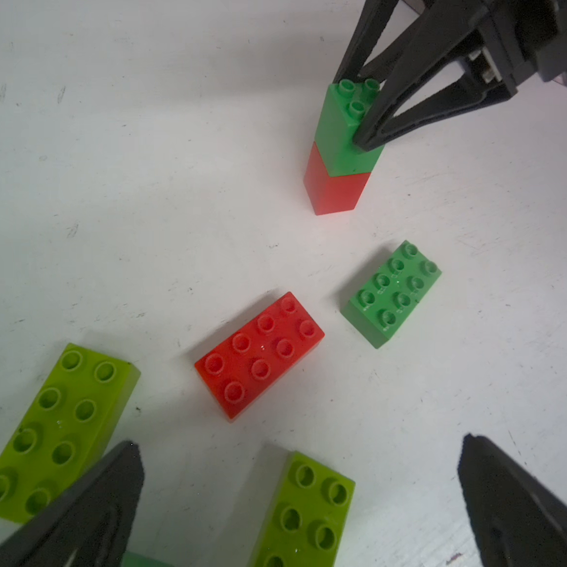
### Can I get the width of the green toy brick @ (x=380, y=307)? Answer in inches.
approx. 1.2 in

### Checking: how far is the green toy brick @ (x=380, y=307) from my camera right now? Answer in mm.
approx. 196 mm

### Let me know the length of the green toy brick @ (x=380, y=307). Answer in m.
approx. 0.063 m

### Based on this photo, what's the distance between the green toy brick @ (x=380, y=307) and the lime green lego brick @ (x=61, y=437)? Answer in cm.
approx. 16.4 cm

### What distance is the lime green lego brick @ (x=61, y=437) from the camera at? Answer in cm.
approx. 13.8 cm

